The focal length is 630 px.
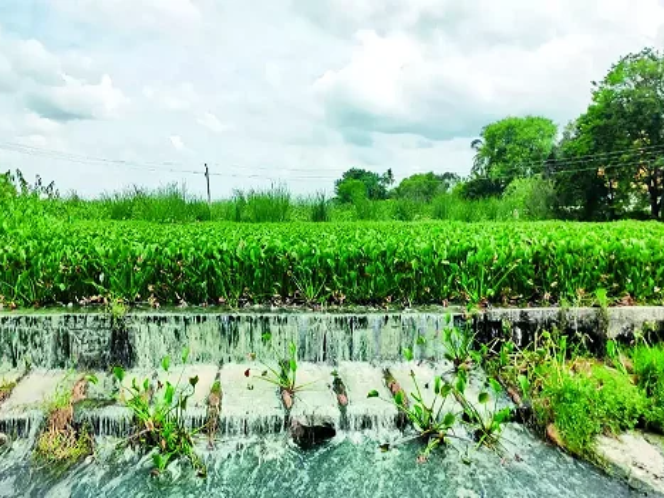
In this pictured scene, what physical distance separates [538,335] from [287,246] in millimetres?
2508

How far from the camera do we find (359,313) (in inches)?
229

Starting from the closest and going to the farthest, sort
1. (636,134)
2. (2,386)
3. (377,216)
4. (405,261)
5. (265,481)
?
1. (265,481)
2. (2,386)
3. (405,261)
4. (377,216)
5. (636,134)

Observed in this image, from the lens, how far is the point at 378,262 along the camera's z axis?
6263 millimetres

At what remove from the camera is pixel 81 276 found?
247 inches

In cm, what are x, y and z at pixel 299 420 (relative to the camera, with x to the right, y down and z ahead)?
(-23, 122, 450)

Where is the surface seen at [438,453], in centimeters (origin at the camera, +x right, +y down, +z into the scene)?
(73, 140, 438)

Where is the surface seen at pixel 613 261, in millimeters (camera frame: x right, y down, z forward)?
(2867, 123, 6563)

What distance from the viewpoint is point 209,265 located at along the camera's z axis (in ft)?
20.3

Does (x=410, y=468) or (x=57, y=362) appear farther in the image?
(x=57, y=362)

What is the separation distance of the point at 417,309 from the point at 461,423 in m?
1.67

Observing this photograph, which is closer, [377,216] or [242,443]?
[242,443]

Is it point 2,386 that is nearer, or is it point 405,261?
point 2,386

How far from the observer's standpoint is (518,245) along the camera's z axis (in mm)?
6644

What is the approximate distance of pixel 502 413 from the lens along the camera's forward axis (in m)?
4.33

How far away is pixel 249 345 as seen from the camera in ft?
18.5

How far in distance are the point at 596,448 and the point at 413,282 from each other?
95.6 inches

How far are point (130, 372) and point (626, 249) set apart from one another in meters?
4.99

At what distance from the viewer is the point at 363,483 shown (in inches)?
159

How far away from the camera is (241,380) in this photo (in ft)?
17.2

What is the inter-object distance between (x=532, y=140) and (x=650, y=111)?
2533 cm

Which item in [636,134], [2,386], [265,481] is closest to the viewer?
[265,481]

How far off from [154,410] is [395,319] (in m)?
2.24
